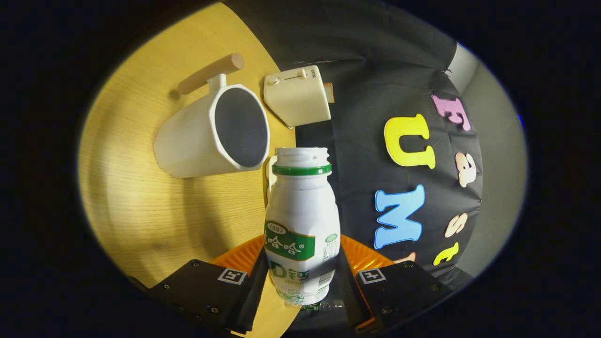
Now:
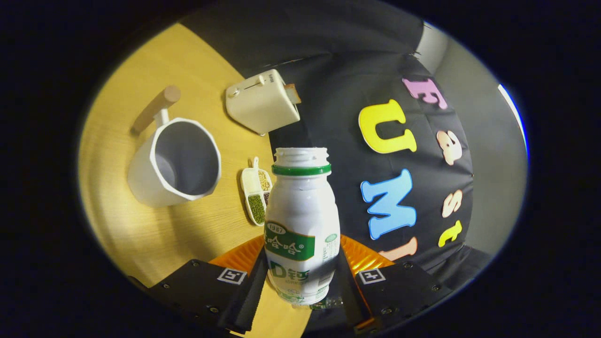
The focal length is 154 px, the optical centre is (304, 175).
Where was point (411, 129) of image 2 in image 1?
[432, 146]
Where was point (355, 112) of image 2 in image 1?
[382, 121]
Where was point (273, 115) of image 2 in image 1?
[307, 110]
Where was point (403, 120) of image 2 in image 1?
[426, 136]
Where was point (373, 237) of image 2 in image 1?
[376, 247]
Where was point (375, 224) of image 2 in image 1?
[381, 234]
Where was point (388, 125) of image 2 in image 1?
[412, 139]
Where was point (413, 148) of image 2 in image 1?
[431, 165]
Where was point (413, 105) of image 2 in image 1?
[439, 122]
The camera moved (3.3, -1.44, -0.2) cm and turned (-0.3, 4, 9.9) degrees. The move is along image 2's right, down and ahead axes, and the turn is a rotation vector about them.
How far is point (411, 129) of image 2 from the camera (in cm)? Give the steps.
Match in image 1: (432, 146)
Lens distortion: too large to triangulate
Depth by eye ≈ 66.9 cm
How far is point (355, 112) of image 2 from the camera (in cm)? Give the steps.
Match in image 1: (382, 121)
Lens distortion: too large to triangulate
Depth by eye ≈ 69.8 cm
